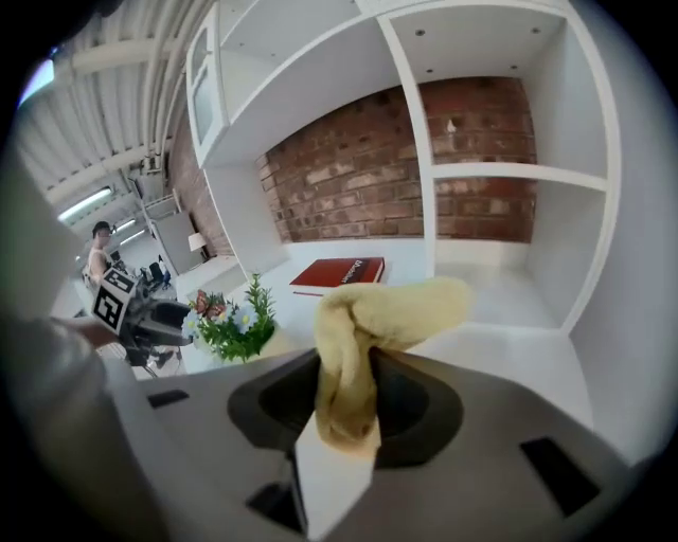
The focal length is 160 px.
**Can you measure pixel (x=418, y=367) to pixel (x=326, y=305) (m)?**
Approximately 0.063 m.

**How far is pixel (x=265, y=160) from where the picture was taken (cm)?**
About 67.0 cm from the camera.

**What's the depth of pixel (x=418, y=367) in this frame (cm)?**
Pixel (x=418, y=367) sits about 6.7 cm away.

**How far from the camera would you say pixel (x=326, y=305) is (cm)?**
10.0 cm.

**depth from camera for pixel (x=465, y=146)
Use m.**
Looks like 0.312 m.

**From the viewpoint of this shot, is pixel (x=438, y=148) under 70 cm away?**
Yes.

